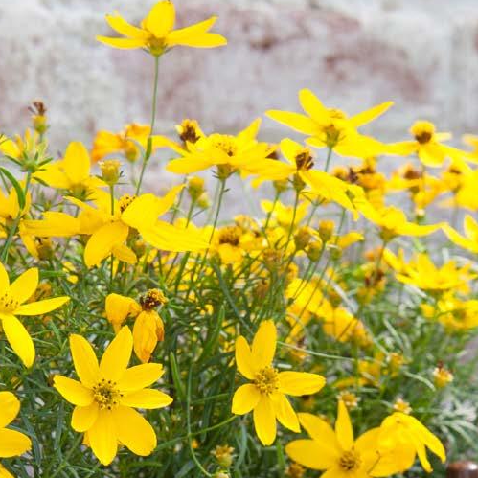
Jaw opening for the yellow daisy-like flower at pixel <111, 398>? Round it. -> 5 centimeters, roughly.
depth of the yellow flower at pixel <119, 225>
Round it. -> 85 centimeters or so.
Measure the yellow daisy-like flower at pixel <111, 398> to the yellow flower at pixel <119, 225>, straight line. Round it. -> Straight line: 7 centimeters.
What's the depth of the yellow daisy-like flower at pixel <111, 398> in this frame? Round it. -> Looks like 83 centimeters.
